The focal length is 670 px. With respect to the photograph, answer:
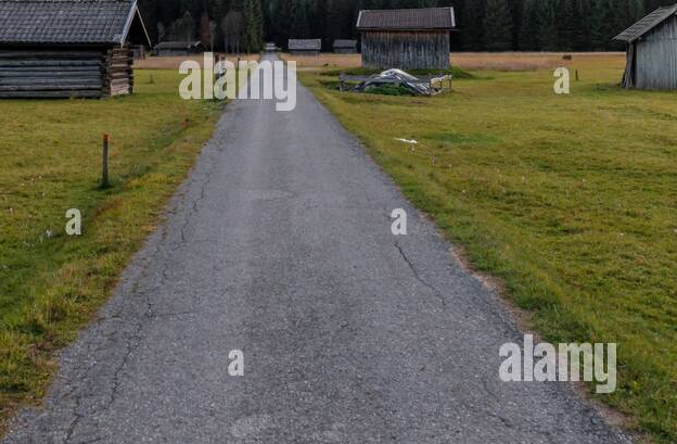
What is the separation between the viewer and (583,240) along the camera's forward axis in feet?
43.4

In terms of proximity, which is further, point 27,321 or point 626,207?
point 626,207

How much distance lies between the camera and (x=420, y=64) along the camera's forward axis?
59.9 metres

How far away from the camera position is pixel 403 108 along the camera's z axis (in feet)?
118

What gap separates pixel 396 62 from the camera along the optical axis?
60.4 m

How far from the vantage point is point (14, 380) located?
6531 mm

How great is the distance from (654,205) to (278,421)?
12.7 m

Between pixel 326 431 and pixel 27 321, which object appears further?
pixel 27 321

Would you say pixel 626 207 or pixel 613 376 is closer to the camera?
pixel 613 376

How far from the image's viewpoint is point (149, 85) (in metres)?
51.3

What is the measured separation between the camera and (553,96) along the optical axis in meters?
43.4

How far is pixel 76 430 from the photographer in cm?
570

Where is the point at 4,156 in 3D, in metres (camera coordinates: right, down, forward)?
(-10.45, -1.98, 19.67)

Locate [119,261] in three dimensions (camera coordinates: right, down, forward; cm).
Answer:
(-343, 61, 1028)

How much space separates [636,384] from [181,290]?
213 inches

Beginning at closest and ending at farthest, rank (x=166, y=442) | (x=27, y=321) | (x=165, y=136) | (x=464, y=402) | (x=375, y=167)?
(x=166, y=442) < (x=464, y=402) < (x=27, y=321) < (x=375, y=167) < (x=165, y=136)

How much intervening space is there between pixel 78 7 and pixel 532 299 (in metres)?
36.8

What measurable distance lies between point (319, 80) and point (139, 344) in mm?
51322

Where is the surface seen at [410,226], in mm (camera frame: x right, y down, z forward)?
(1292, 34, 13039)

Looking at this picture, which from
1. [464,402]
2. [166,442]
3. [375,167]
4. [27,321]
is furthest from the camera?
[375,167]

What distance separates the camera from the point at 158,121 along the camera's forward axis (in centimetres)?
2922

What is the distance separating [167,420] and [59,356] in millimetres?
1998

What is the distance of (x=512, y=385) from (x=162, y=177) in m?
11.4
